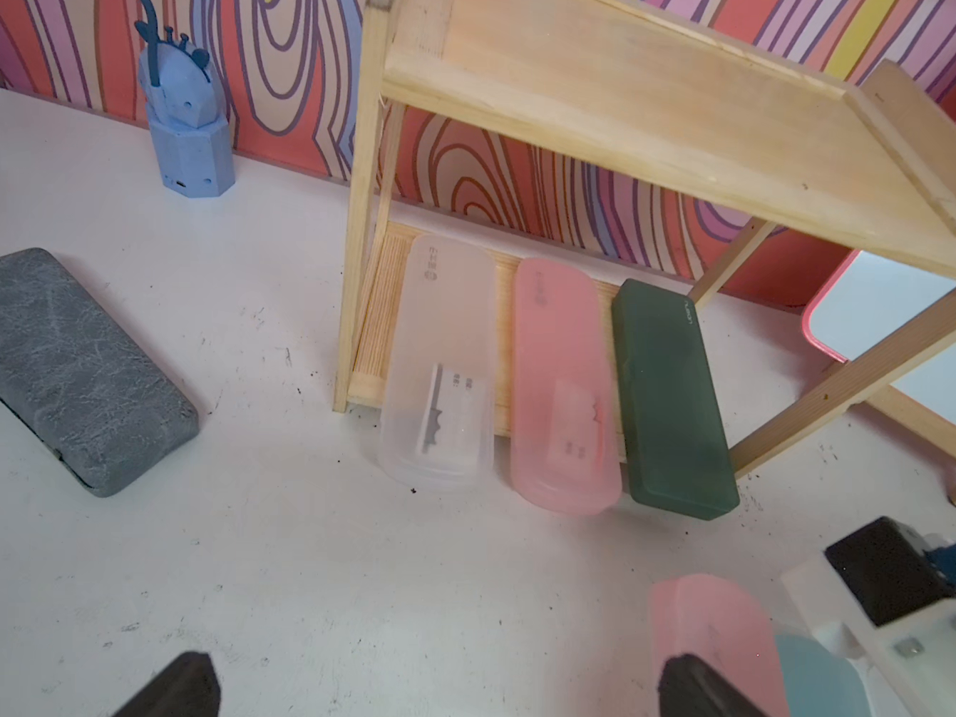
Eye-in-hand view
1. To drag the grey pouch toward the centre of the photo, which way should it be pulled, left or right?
right
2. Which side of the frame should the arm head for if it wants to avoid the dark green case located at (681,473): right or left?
left
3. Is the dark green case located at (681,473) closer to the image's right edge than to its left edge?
yes
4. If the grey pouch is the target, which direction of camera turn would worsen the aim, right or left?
right
